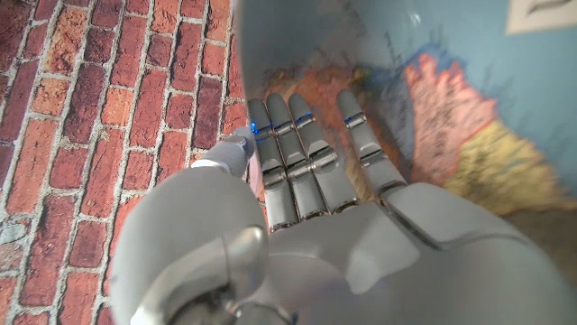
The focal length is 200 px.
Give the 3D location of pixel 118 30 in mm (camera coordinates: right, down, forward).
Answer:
(-420, -321, 510)

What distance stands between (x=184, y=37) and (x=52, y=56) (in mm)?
295

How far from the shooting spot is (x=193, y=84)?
514mm

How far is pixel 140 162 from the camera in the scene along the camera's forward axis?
455 mm

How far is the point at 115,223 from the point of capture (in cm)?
42.3

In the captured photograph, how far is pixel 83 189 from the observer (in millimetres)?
427

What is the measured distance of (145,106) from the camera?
18.96 inches

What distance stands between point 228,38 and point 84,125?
0.399 meters

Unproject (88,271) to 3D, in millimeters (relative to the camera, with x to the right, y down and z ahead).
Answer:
(-389, 189, 400)

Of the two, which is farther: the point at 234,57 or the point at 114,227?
the point at 234,57

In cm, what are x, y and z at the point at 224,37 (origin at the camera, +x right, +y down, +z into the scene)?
(-16.5, -33.3, 55.9)

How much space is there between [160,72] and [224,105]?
17.5cm

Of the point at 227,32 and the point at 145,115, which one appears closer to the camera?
the point at 145,115

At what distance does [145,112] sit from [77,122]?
140 mm

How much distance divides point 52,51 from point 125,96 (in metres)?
0.193

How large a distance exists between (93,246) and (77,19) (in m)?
0.508

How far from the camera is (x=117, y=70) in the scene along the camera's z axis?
489 millimetres

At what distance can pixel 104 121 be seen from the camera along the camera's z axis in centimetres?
46.0

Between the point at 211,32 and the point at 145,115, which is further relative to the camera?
the point at 211,32

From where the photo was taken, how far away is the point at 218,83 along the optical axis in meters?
0.528

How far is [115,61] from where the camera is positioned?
0.492 m
